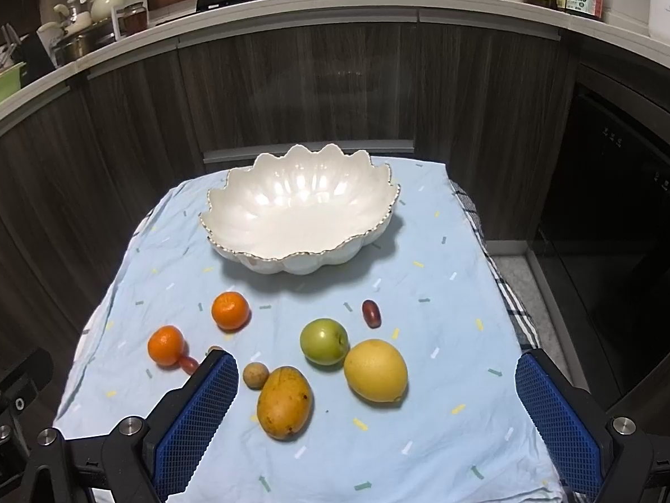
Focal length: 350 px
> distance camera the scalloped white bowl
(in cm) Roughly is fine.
54 centimetres.
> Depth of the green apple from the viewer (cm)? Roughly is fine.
32 centimetres.
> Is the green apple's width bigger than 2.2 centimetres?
Yes.
